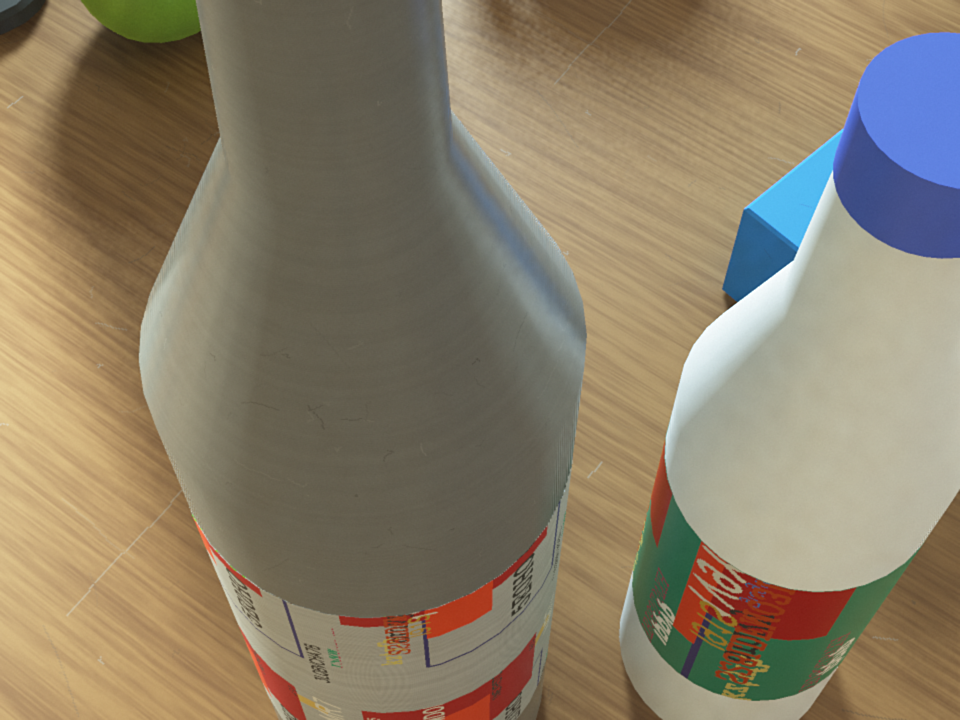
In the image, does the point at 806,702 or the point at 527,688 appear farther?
the point at 806,702

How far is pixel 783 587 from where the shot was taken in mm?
292

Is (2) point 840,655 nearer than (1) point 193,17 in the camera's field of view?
Yes

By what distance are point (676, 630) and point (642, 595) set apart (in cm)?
1.7

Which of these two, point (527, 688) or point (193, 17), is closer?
point (527, 688)

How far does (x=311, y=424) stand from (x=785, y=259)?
0.252m

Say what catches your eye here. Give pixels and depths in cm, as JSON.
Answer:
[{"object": "bottle", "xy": [813, 424], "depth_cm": 25.5}]

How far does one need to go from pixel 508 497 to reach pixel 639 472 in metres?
0.209

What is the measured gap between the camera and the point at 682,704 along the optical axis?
375mm

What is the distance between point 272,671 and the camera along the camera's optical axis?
308 mm

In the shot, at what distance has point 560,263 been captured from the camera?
23.7 cm

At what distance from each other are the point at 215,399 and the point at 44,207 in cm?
29.7

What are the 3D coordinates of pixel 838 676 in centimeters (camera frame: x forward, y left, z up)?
(40.0, -10.2, -9.0)

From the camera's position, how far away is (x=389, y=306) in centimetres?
19.6

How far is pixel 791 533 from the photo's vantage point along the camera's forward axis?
272mm

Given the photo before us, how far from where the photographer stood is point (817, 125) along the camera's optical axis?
0.503 meters

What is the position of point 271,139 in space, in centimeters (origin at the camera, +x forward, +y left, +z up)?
(17.5, 2.6, 2.7)

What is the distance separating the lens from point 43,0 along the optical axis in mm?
529
